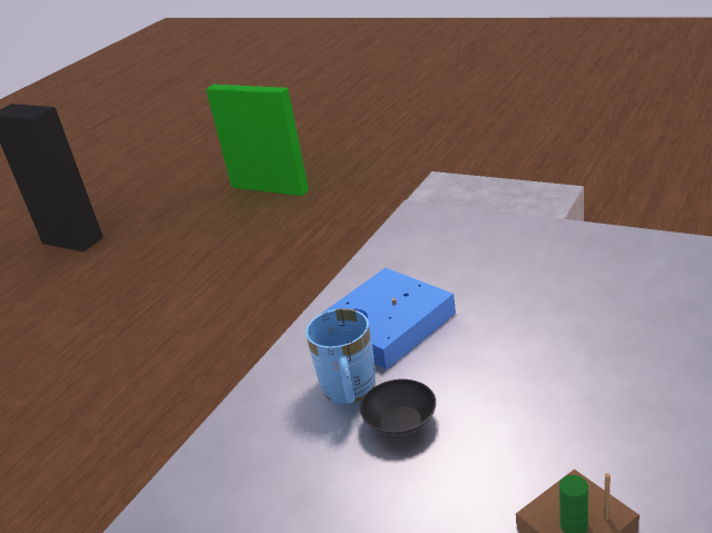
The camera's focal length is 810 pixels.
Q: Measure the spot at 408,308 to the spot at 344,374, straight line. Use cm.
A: 19 centimetres.
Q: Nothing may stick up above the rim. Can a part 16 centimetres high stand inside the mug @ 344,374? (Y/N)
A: N.
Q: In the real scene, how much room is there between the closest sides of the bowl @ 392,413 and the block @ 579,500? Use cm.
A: 16 centimetres.
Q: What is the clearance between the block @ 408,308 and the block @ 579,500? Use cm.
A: 29 centimetres.
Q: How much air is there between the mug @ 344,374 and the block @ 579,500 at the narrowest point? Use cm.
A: 24 centimetres.
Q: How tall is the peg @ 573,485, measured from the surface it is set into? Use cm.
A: 5 centimetres.
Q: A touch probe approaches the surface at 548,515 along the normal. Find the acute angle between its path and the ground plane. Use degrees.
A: 90°.
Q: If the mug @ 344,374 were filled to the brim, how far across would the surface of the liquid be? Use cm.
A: 7 centimetres.
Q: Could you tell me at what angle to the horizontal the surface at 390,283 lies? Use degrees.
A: 0°.
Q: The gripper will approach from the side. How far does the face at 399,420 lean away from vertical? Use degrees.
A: 90°.
